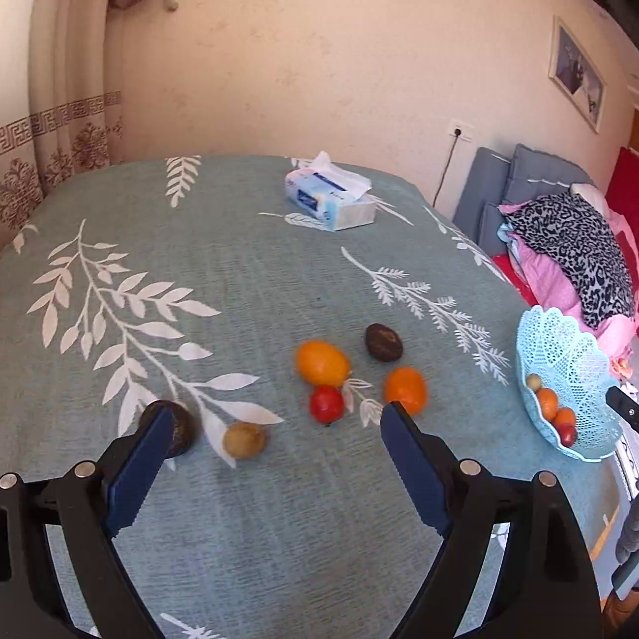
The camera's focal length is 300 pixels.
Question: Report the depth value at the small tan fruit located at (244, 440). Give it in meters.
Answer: 0.190 m.

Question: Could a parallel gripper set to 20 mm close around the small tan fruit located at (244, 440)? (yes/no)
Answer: No.

